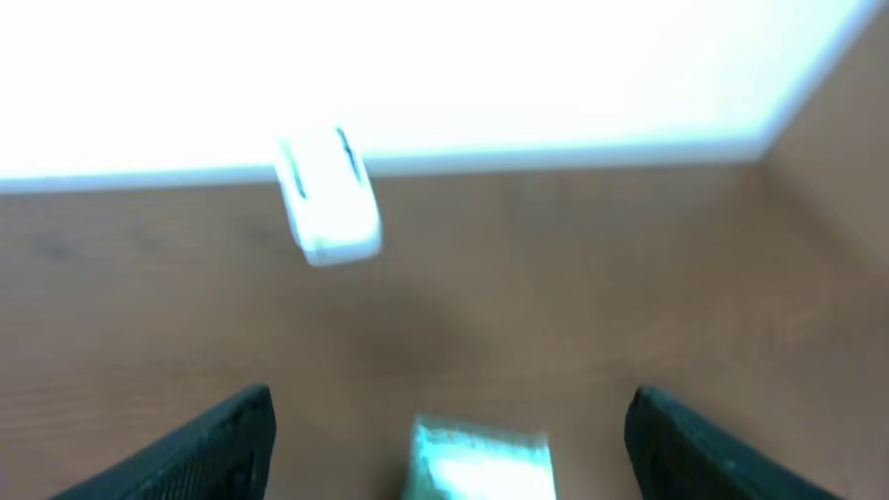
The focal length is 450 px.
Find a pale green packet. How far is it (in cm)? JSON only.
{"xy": [479, 463], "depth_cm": 36.9}
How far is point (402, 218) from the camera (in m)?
0.54
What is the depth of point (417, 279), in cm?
49.5
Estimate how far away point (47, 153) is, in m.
0.49
